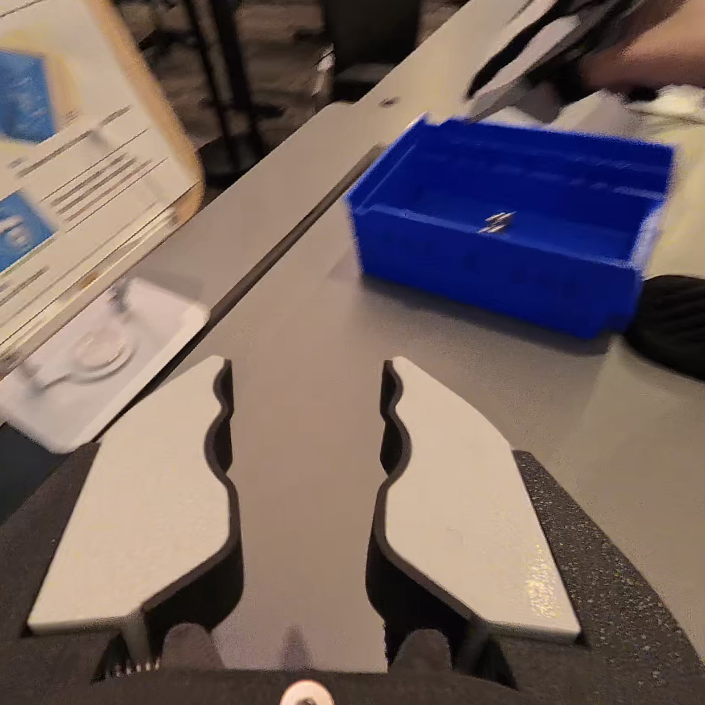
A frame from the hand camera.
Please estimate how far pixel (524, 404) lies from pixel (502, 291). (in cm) about 12.3 cm
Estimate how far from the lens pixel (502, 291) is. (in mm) about 494 mm
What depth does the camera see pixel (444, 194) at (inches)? about 26.2 in
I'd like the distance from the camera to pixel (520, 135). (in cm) about 58.2 cm
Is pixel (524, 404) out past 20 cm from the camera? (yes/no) yes
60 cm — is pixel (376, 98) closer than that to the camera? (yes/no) no
